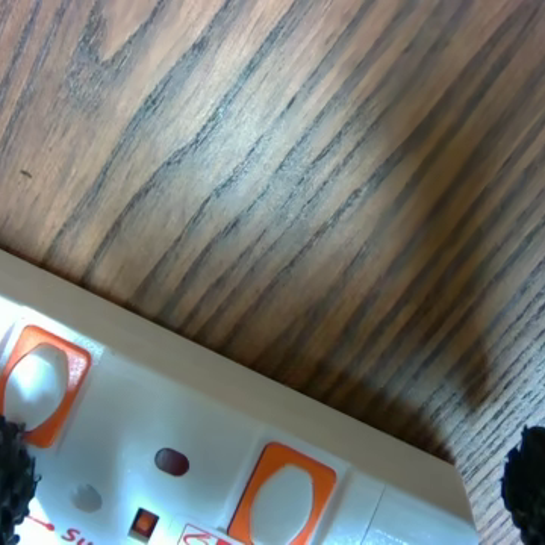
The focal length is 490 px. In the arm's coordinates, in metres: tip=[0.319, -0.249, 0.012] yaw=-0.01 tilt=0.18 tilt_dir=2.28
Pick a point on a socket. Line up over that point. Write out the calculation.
Socket: at (135, 409)
Spot straight below the gripper: (280, 442)
Error right in the image ≈ -0.029 m
Error up in the image ≈ 0.007 m
Image right, in the arm's axes = (cos(yaw), sin(yaw)) = (cos(-0.01), sin(-0.01)) = (1.000, -0.010)
Image up, in the arm's axes = (-sin(yaw), cos(yaw)) = (0.010, 1.000)
Move = error right × image right + error up × image up = -0.029 × (1.000, -0.010) + 0.007 × (0.010, 1.000) = (-0.029, 0.007) m
New position = tip + move = (0.319, -0.249) + (-0.029, 0.007) = (0.290, -0.242) m
Length of the move = √((-0.029)² + 0.007²) = 0.030 m
Lined up already (within 0.02 m)? 0.030 ≥ 0.02, so no
